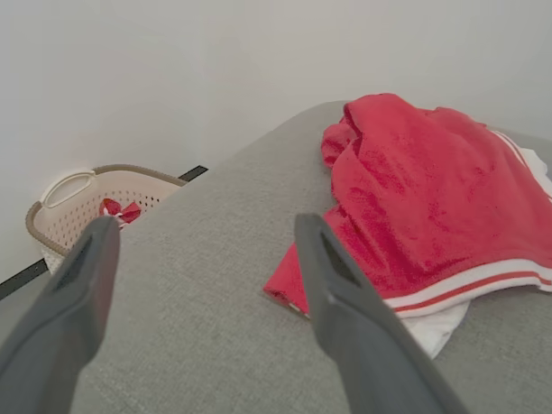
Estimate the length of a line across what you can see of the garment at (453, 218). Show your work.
True size: about 16.6 cm
Endpoints: (368, 95), (501, 288)
Size in pixels = sqrt((501 - 368)^2 + (288 - 95)^2) = 234 px
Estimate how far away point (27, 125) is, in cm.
71.8
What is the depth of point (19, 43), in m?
0.65
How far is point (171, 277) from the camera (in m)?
0.31
